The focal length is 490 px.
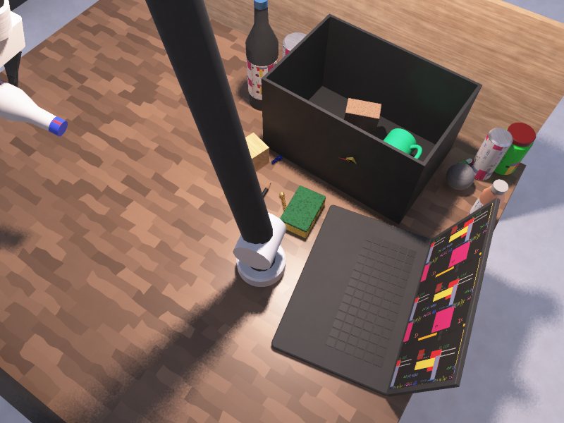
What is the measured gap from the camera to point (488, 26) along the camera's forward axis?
1329mm

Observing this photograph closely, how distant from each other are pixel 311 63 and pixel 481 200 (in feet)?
1.650

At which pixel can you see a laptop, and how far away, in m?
(388,301), 0.991 m

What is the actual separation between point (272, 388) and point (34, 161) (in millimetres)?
776

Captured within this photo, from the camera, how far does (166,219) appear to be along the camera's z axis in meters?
1.096

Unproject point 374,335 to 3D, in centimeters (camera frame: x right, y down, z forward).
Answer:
(17.9, 24.2, 95.3)

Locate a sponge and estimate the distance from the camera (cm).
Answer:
(302, 211), 107.3 cm

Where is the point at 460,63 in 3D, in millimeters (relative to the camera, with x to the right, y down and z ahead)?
(532, -441, 1464)

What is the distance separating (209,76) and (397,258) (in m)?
0.619

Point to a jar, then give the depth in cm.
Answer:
[516,147], 108.3 cm

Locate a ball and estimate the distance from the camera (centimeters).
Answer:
(460, 176), 110.0 centimeters

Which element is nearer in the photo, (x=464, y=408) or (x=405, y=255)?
(x=405, y=255)

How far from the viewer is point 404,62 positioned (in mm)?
1091

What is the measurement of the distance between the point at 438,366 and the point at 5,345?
31.51 inches

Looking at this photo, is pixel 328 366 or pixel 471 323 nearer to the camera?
pixel 471 323

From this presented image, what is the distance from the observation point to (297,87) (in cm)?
118.4

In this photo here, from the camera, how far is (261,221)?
2.796 ft

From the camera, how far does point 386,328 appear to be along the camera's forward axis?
37.85 inches

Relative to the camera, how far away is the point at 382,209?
109.2 centimetres

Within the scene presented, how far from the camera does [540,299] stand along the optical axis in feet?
6.069

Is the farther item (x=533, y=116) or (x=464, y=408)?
(x=464, y=408)
